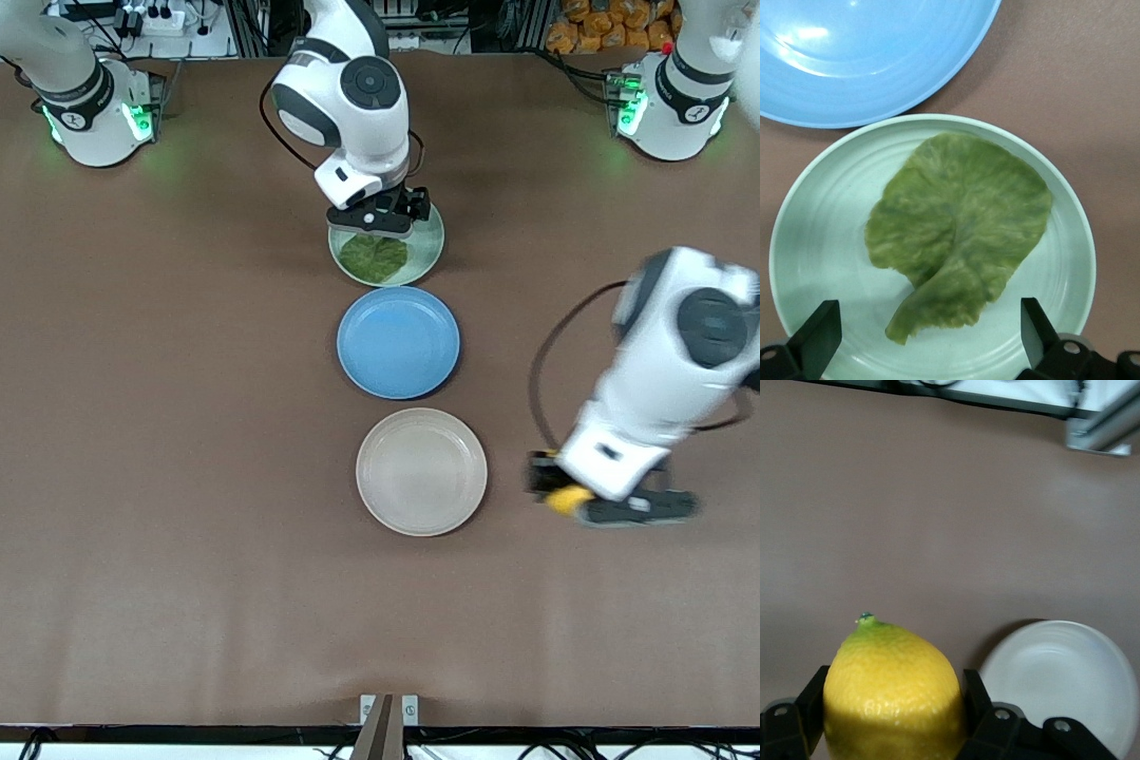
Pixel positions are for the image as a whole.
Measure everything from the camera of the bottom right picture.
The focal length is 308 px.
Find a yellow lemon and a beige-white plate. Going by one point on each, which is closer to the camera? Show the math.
Yellow lemon: pixel (892, 693), depth ≈ 11.6 cm
Beige-white plate: pixel (1067, 685), depth ≈ 37.1 cm
Depths: 11.6 < 37.1
Answer: yellow lemon
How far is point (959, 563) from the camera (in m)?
0.369
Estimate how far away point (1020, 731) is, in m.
0.107
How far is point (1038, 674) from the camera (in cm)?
36.6
